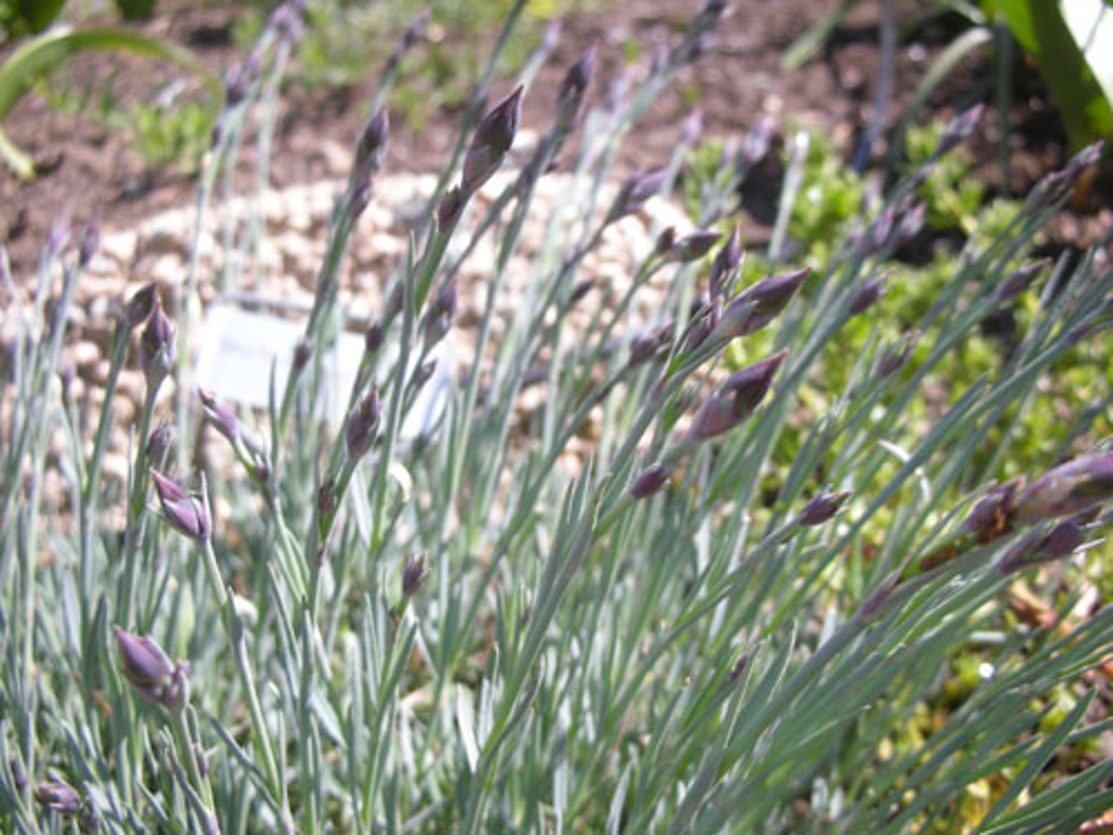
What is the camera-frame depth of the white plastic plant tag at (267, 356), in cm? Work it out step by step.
Opposite edges: (197, 348), (445, 400)
Actual span across the line of sight ≈ 8.6 cm
Span in the image = √((445 - 197)² + (400 - 348)²) = 253 px
Focal length ≈ 1080 px
Distance = focal length × actual span / span in the image = 1080 × 8.6 / 253 = 36.7 cm
